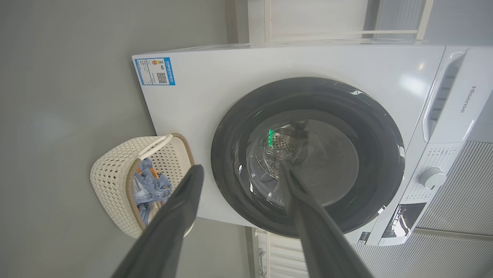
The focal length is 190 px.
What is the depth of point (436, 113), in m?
0.382
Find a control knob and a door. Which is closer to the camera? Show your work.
Control knob: pixel (431, 178), depth ~ 43.3 cm
Door: pixel (231, 154), depth ~ 50.6 cm
Comparison: 43.3 < 50.6
Answer: control knob
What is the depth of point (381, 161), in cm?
42.7
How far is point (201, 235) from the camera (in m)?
0.976
